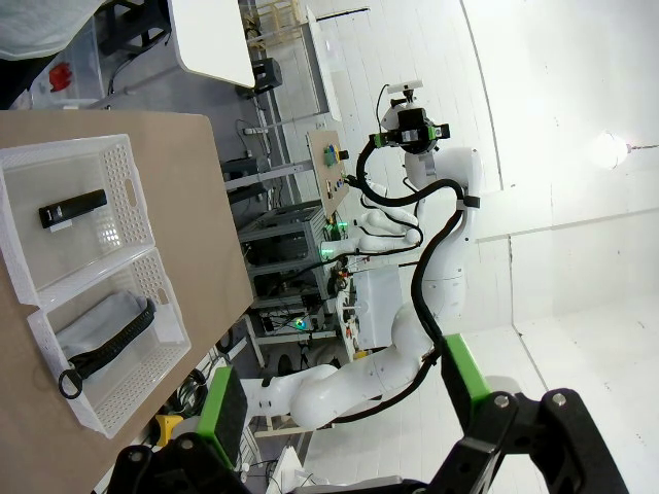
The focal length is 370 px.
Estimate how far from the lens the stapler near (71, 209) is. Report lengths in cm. Maybe 49.5 centimeters.
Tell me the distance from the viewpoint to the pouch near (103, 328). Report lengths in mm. Roughly 546 millimeters.
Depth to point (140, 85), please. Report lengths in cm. Roughly 121.7 centimeters from the viewpoint.
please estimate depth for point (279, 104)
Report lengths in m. Somewhere near 3.615 meters.
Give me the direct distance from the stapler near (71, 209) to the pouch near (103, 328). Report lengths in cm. Estimated: 20.5 centimeters.
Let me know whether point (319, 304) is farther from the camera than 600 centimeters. No
